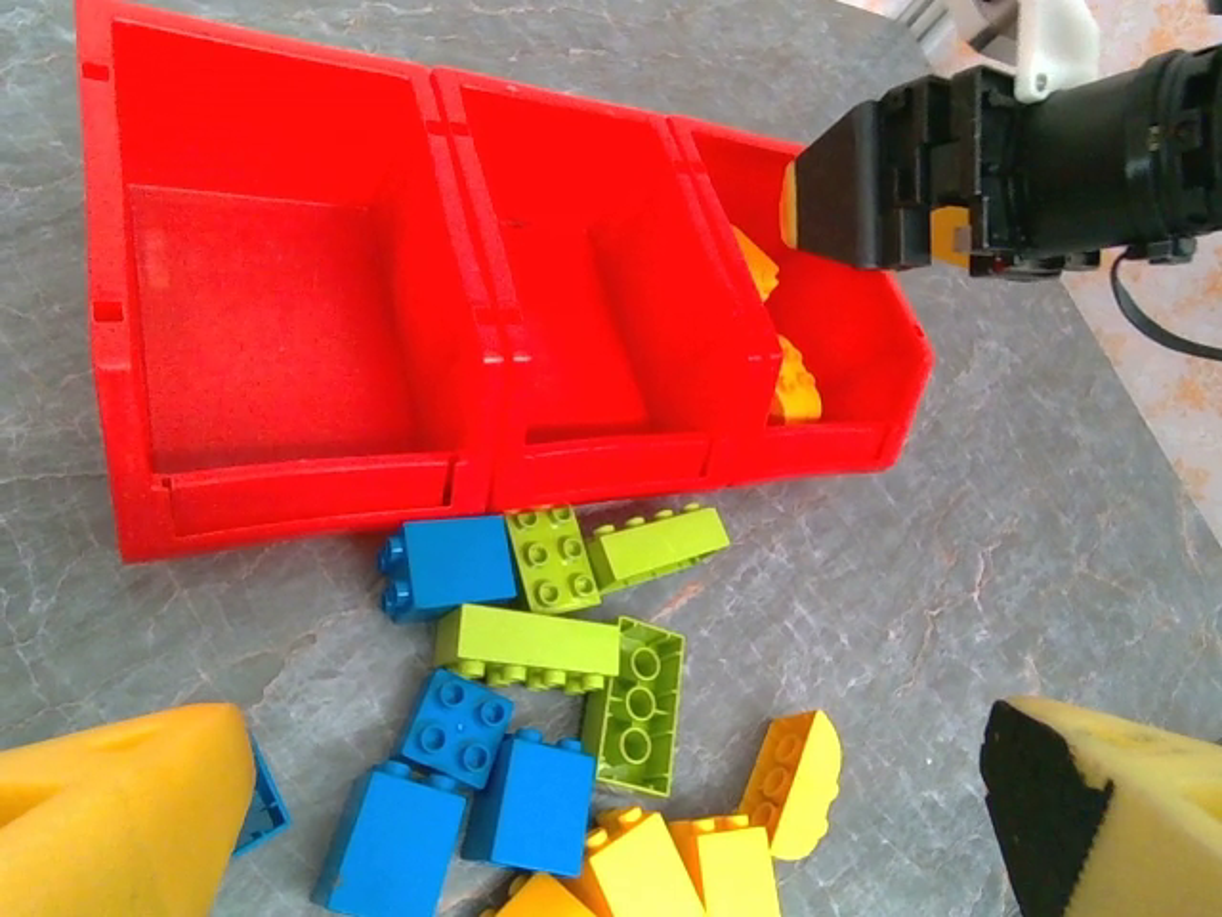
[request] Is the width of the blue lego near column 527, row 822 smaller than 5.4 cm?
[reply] Yes.
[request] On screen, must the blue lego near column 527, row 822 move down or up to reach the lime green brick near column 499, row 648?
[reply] Up.
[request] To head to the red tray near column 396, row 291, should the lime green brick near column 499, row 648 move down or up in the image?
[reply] Up.
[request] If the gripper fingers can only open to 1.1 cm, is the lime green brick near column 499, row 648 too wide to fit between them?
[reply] Yes.
